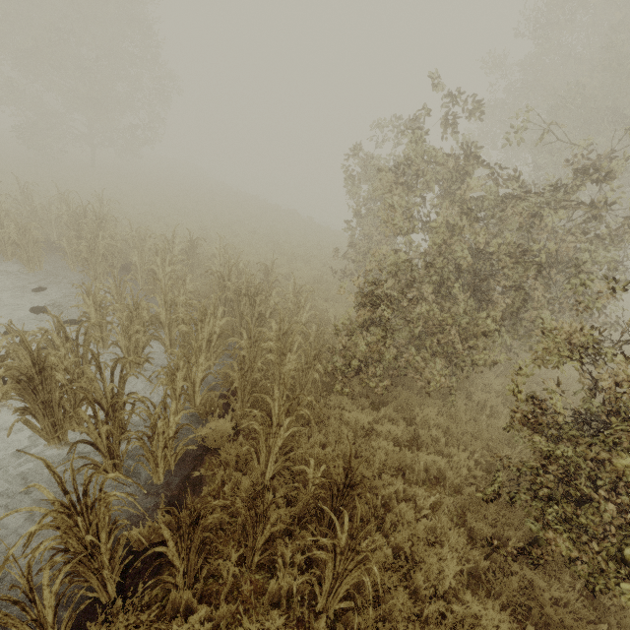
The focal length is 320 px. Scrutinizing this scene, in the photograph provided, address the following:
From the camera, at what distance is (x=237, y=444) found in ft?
16.3

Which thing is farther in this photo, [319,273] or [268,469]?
[319,273]

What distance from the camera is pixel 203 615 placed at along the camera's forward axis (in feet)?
10.3

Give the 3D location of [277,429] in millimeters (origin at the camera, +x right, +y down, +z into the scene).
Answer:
(-526, 1591, 4371)

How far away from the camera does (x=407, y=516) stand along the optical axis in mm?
4277

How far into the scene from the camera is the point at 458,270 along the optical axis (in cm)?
592

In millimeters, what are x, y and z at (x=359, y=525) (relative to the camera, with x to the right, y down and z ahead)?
(652, 3060, 4586)

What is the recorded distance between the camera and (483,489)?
169 inches

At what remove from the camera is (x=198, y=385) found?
564cm

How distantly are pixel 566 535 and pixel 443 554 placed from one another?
1409 millimetres

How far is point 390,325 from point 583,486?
3.79 meters

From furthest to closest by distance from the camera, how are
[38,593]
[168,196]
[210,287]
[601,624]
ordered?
[168,196], [210,287], [601,624], [38,593]

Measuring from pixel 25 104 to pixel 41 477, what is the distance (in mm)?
27434

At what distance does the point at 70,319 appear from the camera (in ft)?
25.0

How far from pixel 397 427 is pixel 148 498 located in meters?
4.33

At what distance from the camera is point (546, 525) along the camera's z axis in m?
3.71

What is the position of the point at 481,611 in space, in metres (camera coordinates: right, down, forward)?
(1.82, 3.23, 3.43)

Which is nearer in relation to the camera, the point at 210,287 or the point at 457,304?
the point at 457,304

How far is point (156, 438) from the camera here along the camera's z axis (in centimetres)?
392

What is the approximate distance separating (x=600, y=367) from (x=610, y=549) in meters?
1.94

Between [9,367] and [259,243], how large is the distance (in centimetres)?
1208

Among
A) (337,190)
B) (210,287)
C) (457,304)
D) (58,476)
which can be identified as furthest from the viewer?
(337,190)

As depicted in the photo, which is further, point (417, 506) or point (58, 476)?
point (417, 506)
